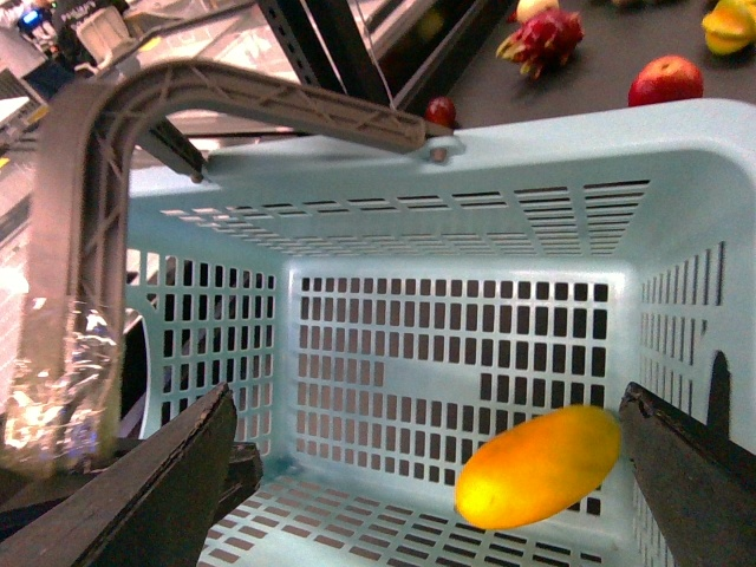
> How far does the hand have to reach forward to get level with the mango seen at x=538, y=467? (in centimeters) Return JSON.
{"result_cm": 14.0}
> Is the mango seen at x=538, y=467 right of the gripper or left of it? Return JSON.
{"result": "right"}
